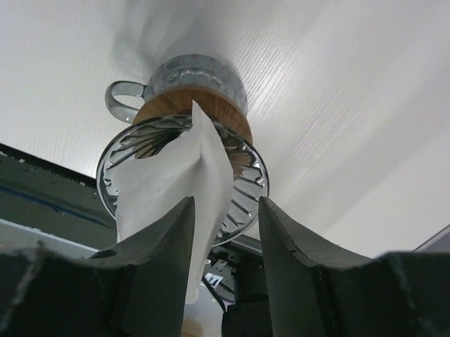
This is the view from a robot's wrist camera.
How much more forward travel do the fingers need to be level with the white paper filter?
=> 1.2 cm
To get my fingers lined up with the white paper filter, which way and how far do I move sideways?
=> left by 1.8 cm
